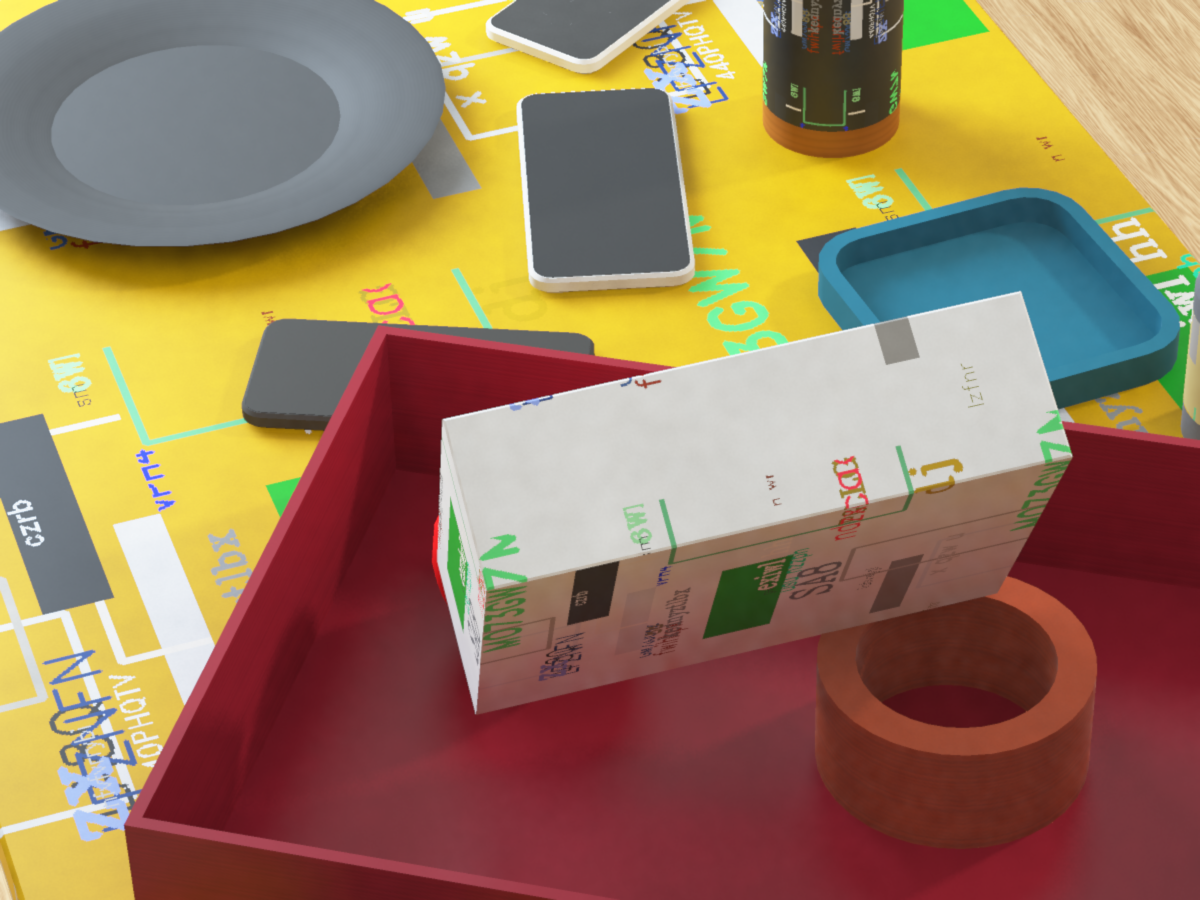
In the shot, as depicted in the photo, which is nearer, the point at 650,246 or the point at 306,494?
the point at 306,494

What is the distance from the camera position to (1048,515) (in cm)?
144.6

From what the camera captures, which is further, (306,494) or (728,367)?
(306,494)

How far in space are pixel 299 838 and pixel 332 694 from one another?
0.08 metres

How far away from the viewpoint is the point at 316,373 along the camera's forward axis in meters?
1.57

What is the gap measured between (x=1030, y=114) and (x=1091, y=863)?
1.667 ft

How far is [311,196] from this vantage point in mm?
1664

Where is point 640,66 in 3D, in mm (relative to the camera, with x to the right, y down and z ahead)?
(20, -189, 1768)

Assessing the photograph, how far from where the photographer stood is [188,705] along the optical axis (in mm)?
1302

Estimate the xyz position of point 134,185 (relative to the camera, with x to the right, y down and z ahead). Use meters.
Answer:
(-0.220, -0.125, 1.690)

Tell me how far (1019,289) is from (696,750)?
1.093 feet

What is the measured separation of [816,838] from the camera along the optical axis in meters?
1.34

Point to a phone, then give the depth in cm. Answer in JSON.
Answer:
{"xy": [603, 191], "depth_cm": 167.0}

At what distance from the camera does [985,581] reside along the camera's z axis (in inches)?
53.11

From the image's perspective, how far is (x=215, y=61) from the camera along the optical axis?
177.3 centimetres

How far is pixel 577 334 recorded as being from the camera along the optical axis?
62.35 inches

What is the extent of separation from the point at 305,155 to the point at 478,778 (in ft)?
1.43

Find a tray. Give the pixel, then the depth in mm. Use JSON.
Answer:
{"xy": [1005, 252], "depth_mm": 1634}

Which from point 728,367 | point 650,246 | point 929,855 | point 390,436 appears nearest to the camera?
point 728,367
